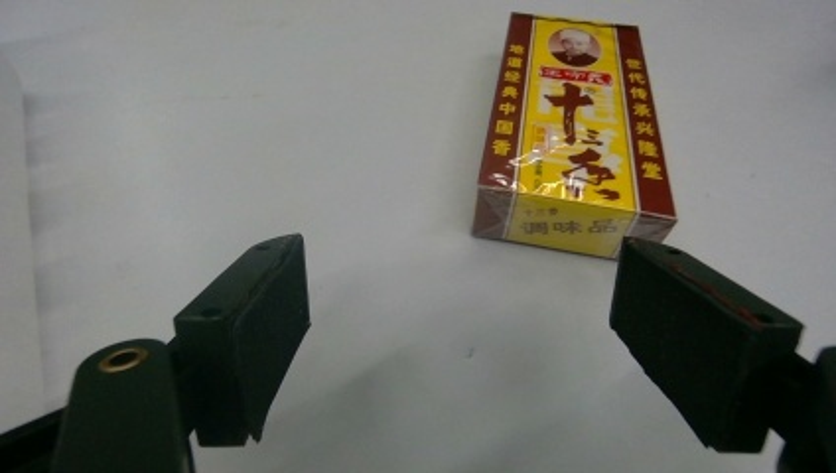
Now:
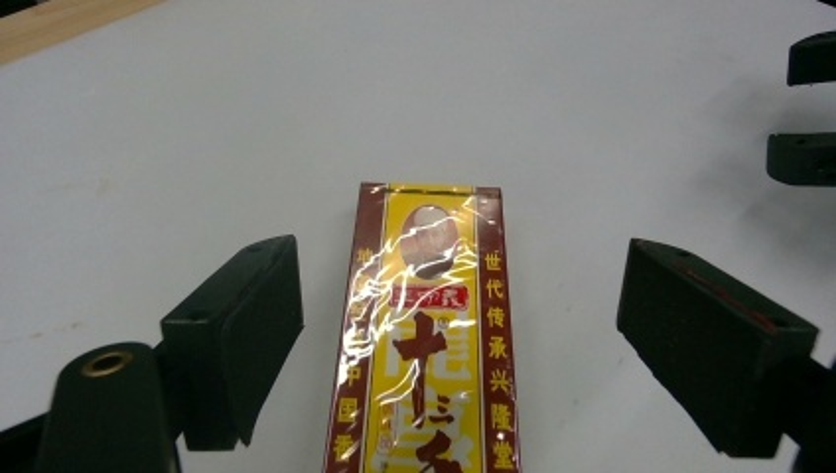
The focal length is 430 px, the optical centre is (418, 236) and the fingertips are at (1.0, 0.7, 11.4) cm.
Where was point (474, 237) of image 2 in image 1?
[615, 48]
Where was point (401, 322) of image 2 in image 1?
[550, 86]
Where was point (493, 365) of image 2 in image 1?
[639, 119]
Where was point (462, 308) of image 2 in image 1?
[606, 85]
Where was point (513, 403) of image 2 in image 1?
[659, 142]
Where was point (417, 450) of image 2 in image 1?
[569, 156]
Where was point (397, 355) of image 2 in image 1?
[548, 103]
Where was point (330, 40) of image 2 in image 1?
out of view
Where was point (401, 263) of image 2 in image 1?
[549, 56]
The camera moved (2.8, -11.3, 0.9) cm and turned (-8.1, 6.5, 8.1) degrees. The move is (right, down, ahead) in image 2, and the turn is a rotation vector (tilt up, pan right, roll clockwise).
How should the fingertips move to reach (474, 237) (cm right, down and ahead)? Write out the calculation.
Same point in image 1: (615, 48)
Lens distortion: small
Corrected for the turn = (615, 48) rotated by (8.1, -6.5, -8.1) degrees = (538, -44)
Parallax in y = -44 − 237 = -281 px
Pixels from centre = -44 − 236 = -280 px
Depth = (focal length × move down − pixels from centre × move ahead) / parallax = (430 × (-11.3) − (-280) × 0.9) / (-281) = (-4859 − (-252)) / (-281) = -4607 / (-281) = 16.4 cm
Right of the camera = (x − centre x) × depth / focal length = (474 − 418) × 16.4 / 430 = 2.1 cm
Down from the camera = (y − centre y) × depth / focal length = (237 − 236) × 16.4 / 430 = 0.0 cm
Offset = (right, down, depth) − fingertips = (2.1, 0.0, 16.4) − (1.0, 0.7, 11.4) = (1.1, -0.7, 5.0) cm
Would closing now pinch that exact spot? no
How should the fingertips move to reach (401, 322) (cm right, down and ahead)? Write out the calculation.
Same point in image 1: (550, 86)
Lens distortion: small
Corrected for the turn = (550, 86) rotated by (8.1, -6.5, -8.1) degrees = (478, 4)
Parallax in y = 4 − 322 = -318 px
Pixels from centre = 4 − 236 = -232 px
Depth = (focal length × move down − pixels from centre × move ahead) / parallax = (430 × (-11.3) − (-232) × 0.9) / (-318) = (-4859 − (-208.8)) / (-318) = -4650.2 / (-318) = 14.6 cm
Right of the camera = (x − centre x) × depth / focal length = (401 − 418) × 14.6 / 430 = -0.6 cm
Down from the camera = (y − centre y) × depth / focal length = (322 − 236) × 14.6 / 430 = 2.9 cm
Offset = (right, down, depth) − fingertips = (-0.6, 2.9, 14.6) − (1.0, 0.7, 11.4) = (-1.6, 2.2, 3.2) cm
Would closing now pinch that exact spot? no
